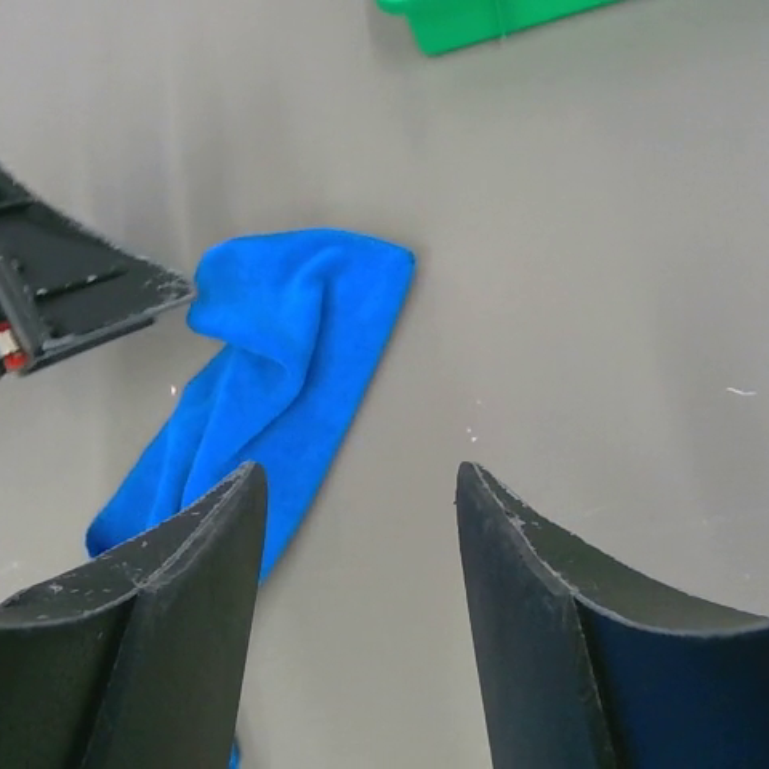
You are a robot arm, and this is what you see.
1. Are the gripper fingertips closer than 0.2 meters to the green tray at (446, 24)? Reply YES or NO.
NO
